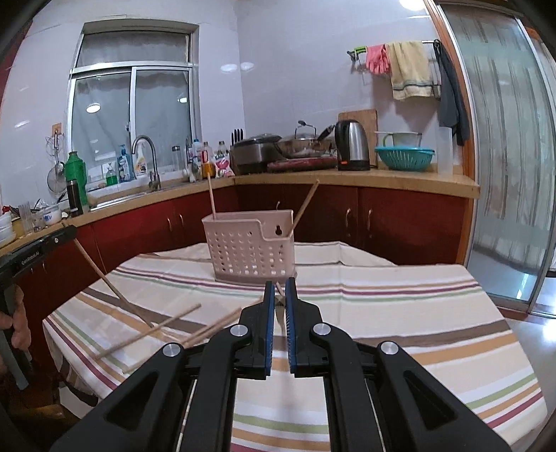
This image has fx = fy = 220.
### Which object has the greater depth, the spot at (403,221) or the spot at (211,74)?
the spot at (211,74)

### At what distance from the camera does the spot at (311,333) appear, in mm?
~73 mm

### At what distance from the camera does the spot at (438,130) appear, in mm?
~697 mm

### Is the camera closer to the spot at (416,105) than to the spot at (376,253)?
no

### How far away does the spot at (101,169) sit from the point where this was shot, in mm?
~1178 mm

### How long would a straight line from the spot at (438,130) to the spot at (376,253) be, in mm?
~630 mm

